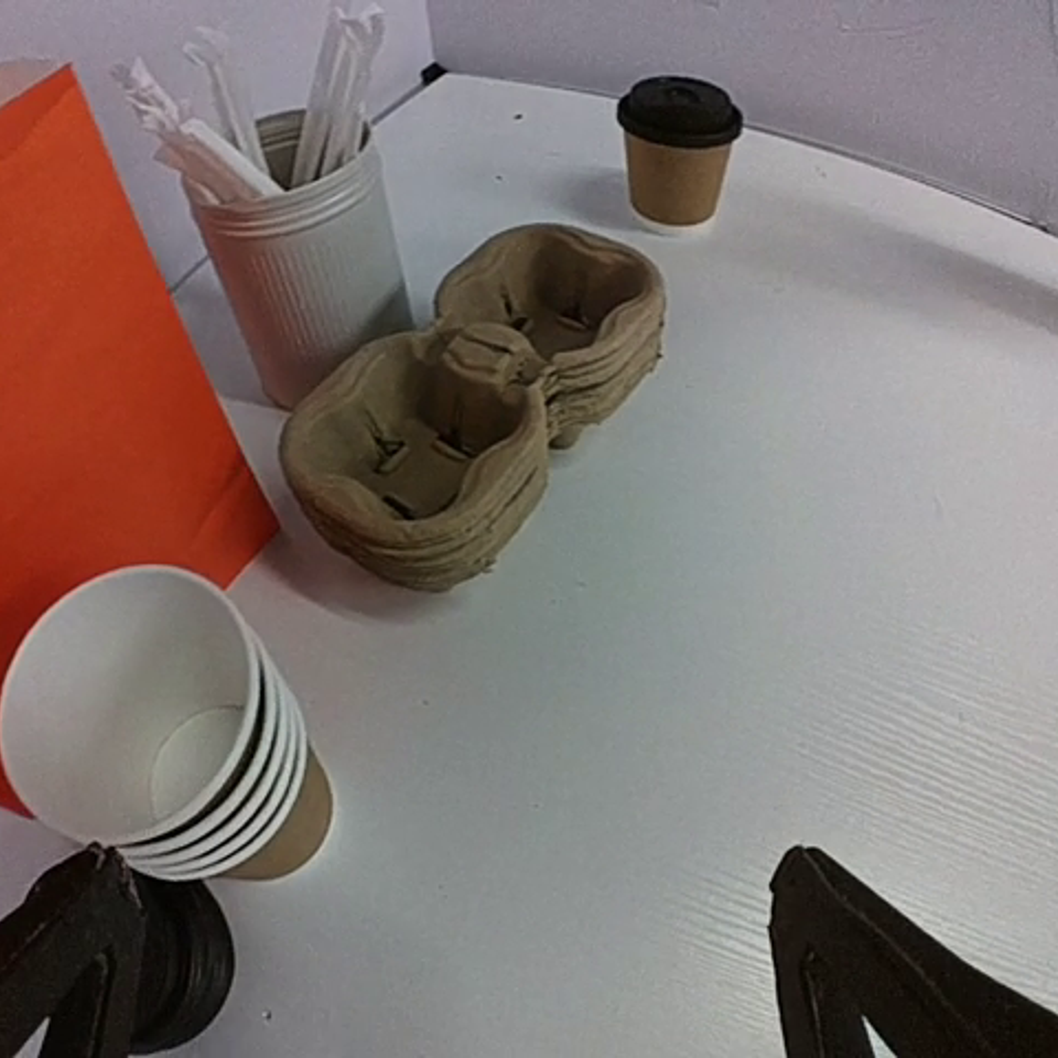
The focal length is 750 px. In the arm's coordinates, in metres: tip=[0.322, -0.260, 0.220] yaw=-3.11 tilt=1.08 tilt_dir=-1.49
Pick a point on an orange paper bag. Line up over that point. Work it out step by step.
Orange paper bag: pixel (5, 430)
Spot straight below the gripper: (518, 964)
Offset right in the image ≈ -0.163 m
Offset up in the image ≈ 0.146 m
Image right, in the arm's axes = (cos(yaw), sin(yaw)) = (cos(-3.11), sin(-3.11)) = (-1.000, -0.032)
Image up, in the arm's axes = (-sin(yaw), cos(yaw)) = (0.032, -1.000)
Move = offset right × image right + offset up × image up = -0.163 × (-1.000, -0.032) + 0.146 × (0.032, -1.000) = (0.168, -0.141) m
Target = tip + move = (0.322, -0.260) + (0.168, -0.141) = (0.490, -0.401) m
Length of the move = √(0.168² + (-0.141)²) = 0.219 m
Lined up before the move (within 0.02 m)? 0.219 ≥ 0.02, so no
